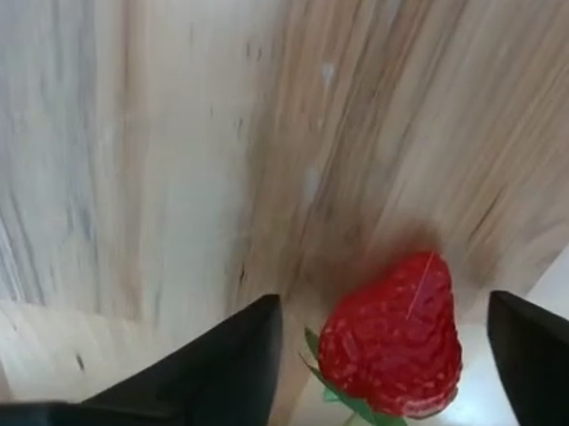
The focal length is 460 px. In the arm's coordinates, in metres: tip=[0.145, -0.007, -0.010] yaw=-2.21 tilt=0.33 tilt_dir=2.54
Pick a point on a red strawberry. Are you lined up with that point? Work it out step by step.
Red strawberry: pixel (388, 338)
Spot straight below the gripper: (382, 314)
Gap right in the image ≈ -0.001 m
Gap up in the image ≈ 0.009 m (as if seen from straight overhead; perspective puts the point's pixel below the landing spot)
Image right, in the arm's axes = (cos(yaw), sin(yaw)) = (cos(-2.21), sin(-2.21)) = (-0.597, -0.803)
Image up, in the arm's axes = (-sin(yaw), cos(yaw)) = (0.803, -0.597)
Move = gap right × image right + gap up × image up = -0.001 × (-0.597, -0.803) + 0.009 × (0.803, -0.597) = (0.008, -0.005) m
Goal = tip + move = (0.145, -0.007) + (0.008, -0.005) = (0.153, -0.012) m
Length of the move = √(0.008² + (-0.005)²) = 0.009 m
Lined up (within 0.02 m)? 0.009 < 0.02, so yes
